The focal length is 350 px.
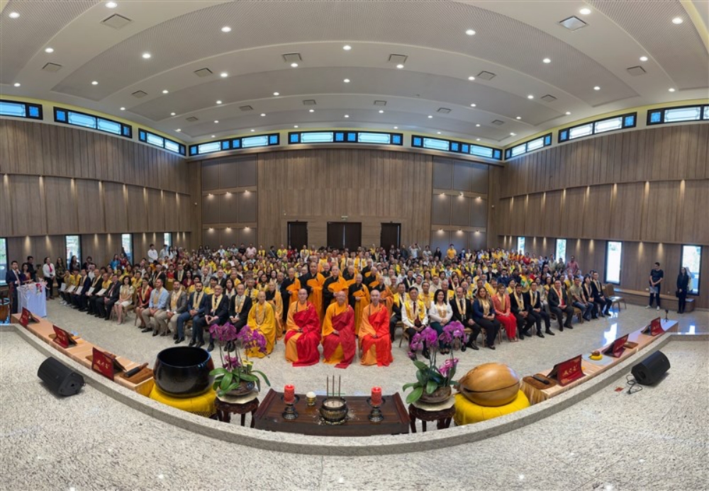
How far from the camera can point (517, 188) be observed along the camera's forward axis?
19203mm

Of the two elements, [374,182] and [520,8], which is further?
[374,182]

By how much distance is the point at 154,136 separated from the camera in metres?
17.9

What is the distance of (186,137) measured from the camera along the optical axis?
19.4 metres

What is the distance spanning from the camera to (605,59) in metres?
9.42

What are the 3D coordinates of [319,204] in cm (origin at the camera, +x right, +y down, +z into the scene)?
(-191, -224, 1923)

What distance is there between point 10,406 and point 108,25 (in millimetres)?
8544

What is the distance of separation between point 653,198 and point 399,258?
9470mm

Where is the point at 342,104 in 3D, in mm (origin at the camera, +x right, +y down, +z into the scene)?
(-509, -5786, 14500)

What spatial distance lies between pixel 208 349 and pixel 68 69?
9.79 metres

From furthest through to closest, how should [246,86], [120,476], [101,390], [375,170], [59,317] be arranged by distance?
[375,170]
[246,86]
[59,317]
[101,390]
[120,476]

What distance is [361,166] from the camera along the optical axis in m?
19.1

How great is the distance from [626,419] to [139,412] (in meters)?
4.20

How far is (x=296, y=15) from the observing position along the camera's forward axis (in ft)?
26.0

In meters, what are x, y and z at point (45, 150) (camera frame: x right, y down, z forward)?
(-11.47, -3.53, 13.14)

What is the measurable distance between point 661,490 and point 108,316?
1095cm

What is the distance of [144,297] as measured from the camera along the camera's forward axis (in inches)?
337

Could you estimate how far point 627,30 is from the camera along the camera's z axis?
7938mm

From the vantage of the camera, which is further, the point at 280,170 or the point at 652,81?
the point at 280,170

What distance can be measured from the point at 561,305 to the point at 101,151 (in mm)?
18013

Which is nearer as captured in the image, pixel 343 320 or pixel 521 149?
pixel 343 320

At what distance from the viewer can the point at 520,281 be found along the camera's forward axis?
10250 mm

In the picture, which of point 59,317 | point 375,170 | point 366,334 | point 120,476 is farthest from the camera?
point 375,170
